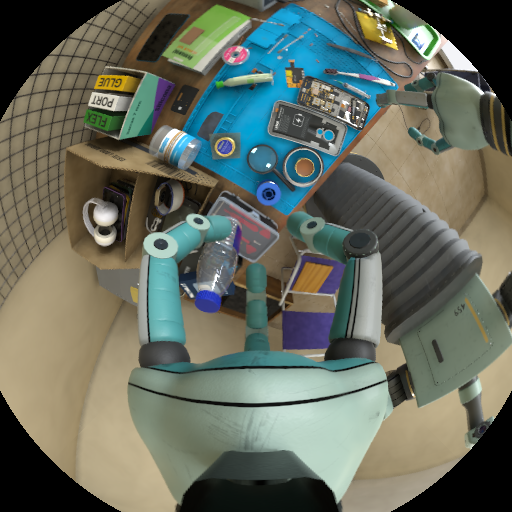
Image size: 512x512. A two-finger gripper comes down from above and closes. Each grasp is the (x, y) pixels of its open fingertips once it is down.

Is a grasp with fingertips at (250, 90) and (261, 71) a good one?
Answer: Yes

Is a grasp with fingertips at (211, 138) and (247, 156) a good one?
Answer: No

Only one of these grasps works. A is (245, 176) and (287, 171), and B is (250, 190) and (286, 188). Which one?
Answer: B

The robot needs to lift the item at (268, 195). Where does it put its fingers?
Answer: [[252, 193], [284, 189]]

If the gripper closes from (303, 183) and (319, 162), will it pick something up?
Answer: No

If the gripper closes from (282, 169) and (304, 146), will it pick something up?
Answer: No

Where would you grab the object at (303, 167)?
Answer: [[294, 177], [312, 155]]

